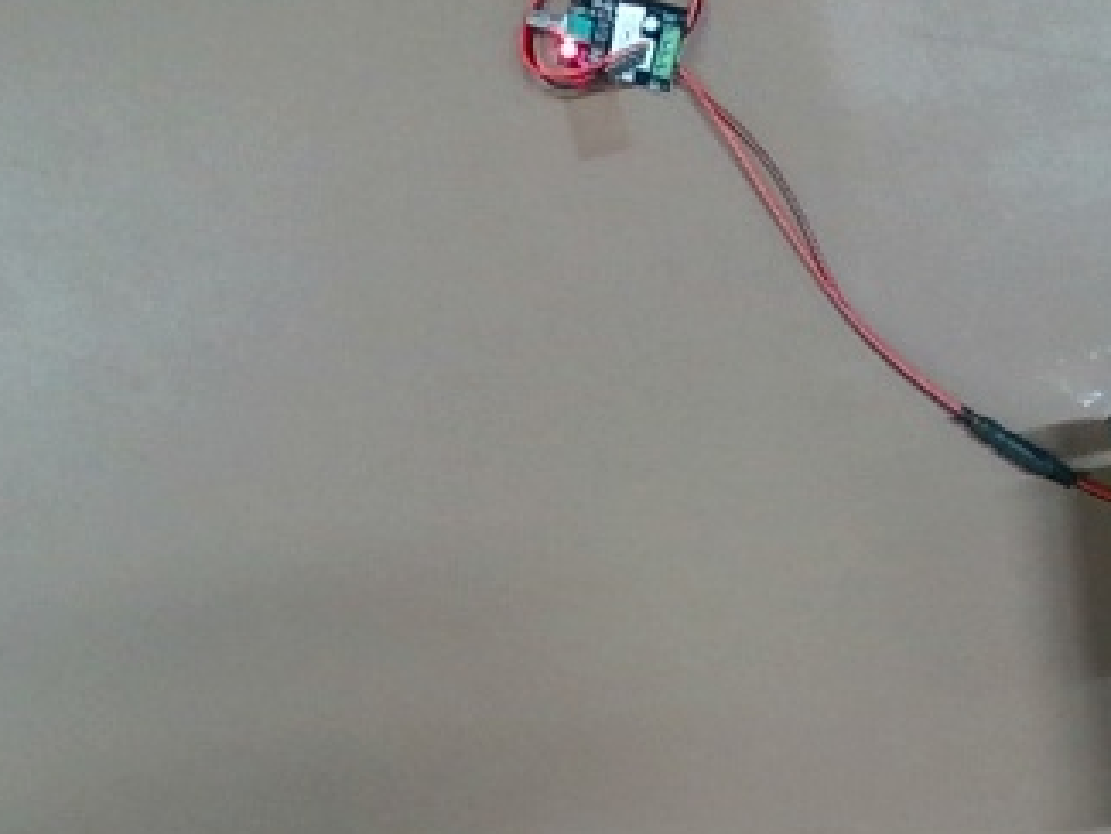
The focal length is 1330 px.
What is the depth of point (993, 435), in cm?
58.4
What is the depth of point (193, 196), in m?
0.576
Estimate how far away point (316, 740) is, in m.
0.615
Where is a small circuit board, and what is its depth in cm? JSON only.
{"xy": [606, 22], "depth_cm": 55.0}
